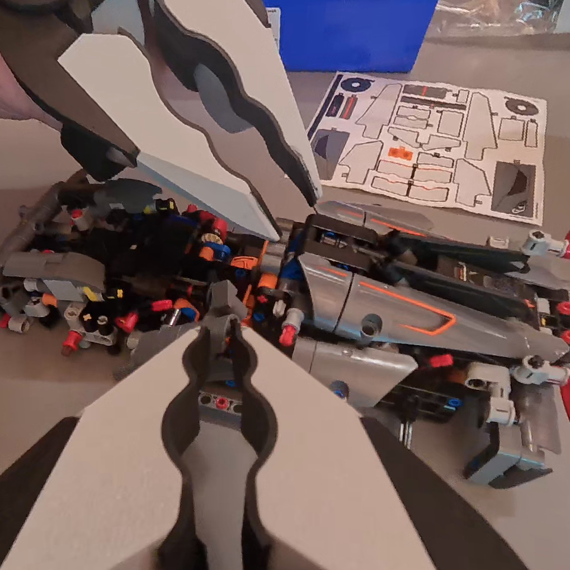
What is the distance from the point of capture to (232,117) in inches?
8.93

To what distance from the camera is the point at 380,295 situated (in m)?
0.182

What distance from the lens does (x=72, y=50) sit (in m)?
0.169

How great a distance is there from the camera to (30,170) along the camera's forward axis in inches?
12.79

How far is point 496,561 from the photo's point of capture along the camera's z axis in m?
0.065

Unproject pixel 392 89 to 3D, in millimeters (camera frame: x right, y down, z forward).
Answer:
(78, -145, 416)

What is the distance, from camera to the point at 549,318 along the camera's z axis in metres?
0.206

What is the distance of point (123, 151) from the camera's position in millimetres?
175

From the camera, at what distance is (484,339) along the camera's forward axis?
181 mm

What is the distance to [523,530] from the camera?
0.593 ft

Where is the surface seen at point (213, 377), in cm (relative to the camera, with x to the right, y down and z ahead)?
(-3.3, 4.2, 19.0)
